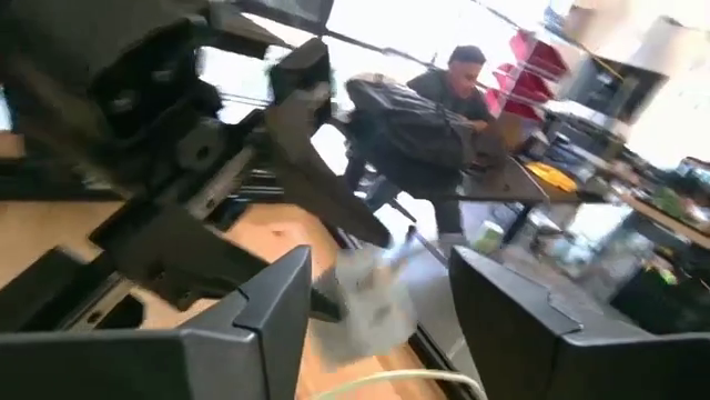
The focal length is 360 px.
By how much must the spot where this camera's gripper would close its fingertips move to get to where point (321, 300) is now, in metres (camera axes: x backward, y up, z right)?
(-0.030, -0.020, -0.024)

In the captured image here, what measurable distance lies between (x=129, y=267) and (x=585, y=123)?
9.991 feet

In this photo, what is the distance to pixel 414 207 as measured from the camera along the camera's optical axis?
2.552m

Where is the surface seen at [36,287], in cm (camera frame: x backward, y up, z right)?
(-11.7, -2.8, -10.4)

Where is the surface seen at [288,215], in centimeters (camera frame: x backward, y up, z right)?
(-61.2, -2.3, -11.3)

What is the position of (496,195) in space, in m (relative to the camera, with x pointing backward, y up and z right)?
(-1.182, 0.020, 0.462)

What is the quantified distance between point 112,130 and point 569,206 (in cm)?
161.7

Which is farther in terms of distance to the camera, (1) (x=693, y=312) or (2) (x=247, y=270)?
(1) (x=693, y=312)

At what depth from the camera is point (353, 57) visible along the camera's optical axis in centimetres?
341.6

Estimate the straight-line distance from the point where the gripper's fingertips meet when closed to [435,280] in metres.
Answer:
1.973

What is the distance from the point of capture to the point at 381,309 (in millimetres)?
150

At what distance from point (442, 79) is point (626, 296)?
2.099m

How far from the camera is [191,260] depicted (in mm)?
134

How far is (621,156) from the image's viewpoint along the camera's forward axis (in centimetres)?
243.3

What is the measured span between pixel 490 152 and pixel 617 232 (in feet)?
6.758

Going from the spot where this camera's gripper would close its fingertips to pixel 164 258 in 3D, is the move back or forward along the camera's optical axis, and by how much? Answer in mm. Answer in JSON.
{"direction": "forward", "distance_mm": 23}

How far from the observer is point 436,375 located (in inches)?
15.74

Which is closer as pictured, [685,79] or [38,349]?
[38,349]

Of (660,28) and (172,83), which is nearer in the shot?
(172,83)

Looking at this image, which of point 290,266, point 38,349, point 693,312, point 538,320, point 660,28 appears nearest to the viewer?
point 38,349

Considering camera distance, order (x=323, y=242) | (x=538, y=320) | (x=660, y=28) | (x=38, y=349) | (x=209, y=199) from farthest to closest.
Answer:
(x=660, y=28) > (x=323, y=242) > (x=209, y=199) > (x=538, y=320) > (x=38, y=349)

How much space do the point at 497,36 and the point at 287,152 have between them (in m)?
4.131

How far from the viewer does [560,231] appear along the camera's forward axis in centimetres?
309.8

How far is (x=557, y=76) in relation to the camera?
144.94 inches

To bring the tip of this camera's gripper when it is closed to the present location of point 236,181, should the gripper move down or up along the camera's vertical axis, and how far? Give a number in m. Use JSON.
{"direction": "up", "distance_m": 0.028}

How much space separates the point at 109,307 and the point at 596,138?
2.978 metres

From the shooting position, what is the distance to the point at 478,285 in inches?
3.33
